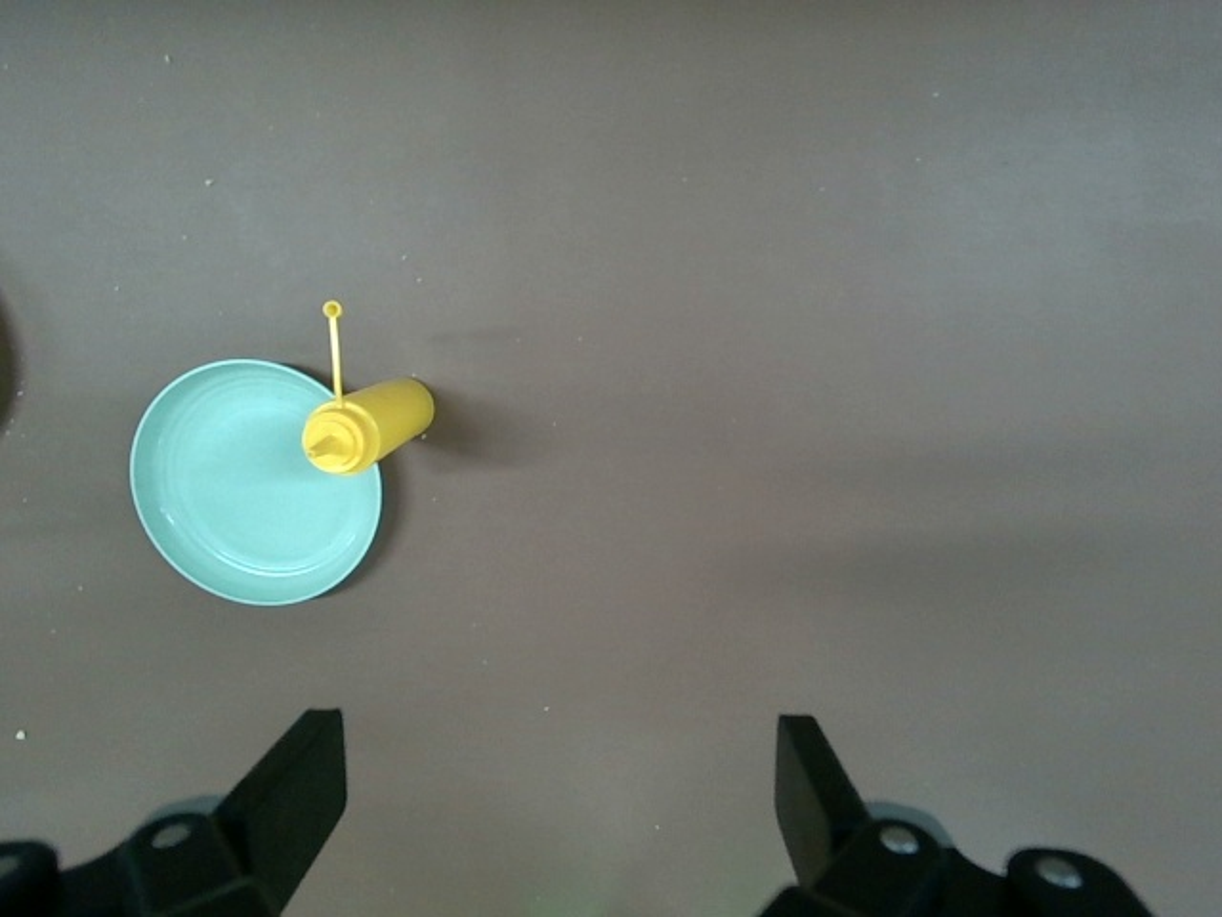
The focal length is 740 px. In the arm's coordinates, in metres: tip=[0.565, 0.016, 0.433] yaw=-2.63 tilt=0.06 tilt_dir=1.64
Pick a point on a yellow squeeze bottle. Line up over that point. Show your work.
Yellow squeeze bottle: at (358, 428)
Where the gripper would land: (610, 446)
Error right in the image ≈ -0.147 m
Error up in the image ≈ 0.033 m
Image right, in the arm's axes = (cos(yaw), sin(yaw)) = (cos(-2.63), sin(-2.63)) = (-0.872, -0.490)
Image up, in the arm's axes = (-sin(yaw), cos(yaw)) = (0.490, -0.872)
Move = error right × image right + error up × image up = -0.147 × (-0.872, -0.490) + 0.033 × (0.490, -0.872) = (0.144, 0.043) m
New position = tip + move = (0.565, 0.016) + (0.144, 0.043) = (0.709, 0.059) m
Distance to move = √(0.144² + 0.043²) = 0.150 m
Lined up before moving (within 0.02 m)? 0.150 ≥ 0.02, so no
